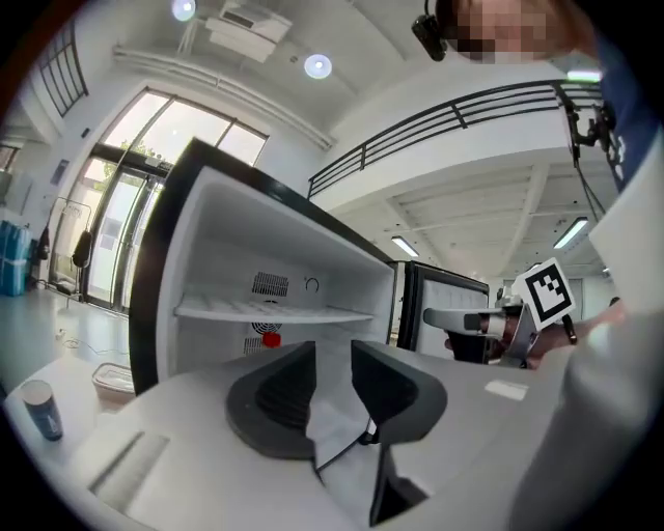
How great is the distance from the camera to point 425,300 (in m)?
0.320

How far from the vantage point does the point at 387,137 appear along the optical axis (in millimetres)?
1946

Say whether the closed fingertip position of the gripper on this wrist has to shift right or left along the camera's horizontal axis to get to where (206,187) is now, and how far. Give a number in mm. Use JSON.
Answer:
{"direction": "left", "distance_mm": 105}

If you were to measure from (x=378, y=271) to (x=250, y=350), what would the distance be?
0.340 m

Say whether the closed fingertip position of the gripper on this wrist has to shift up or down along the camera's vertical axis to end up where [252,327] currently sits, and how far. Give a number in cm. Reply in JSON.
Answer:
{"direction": "down", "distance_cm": 8.3}

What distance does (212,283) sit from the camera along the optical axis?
25.7cm

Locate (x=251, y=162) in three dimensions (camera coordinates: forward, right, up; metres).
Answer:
(2.804, -1.729, 2.223)

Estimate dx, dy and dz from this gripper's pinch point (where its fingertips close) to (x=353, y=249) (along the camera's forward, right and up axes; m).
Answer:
(0.123, 0.024, 0.077)

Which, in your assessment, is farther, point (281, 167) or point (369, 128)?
point (281, 167)

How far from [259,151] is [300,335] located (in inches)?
153.43

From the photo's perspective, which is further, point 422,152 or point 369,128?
point 369,128

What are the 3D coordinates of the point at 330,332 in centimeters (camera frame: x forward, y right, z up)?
(42.5, -0.4, -19.1)

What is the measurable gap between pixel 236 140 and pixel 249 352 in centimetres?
411.9

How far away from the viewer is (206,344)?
238mm

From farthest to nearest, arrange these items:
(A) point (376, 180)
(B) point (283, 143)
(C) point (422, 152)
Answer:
(B) point (283, 143) → (A) point (376, 180) → (C) point (422, 152)

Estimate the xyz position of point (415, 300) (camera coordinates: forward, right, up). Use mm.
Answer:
(313, 181, -76)

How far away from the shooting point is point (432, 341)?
0.318 m

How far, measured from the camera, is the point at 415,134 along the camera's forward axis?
1.557 metres

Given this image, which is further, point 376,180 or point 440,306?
point 376,180

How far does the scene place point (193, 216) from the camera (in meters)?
0.092

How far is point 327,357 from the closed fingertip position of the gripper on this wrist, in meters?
0.367

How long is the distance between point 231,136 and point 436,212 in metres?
4.294

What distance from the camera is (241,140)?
2608 mm

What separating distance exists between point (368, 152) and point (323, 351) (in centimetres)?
280.6

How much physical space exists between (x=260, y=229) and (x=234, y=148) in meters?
3.916

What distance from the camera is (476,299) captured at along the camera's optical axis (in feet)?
1.286

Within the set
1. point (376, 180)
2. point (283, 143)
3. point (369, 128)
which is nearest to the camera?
point (376, 180)
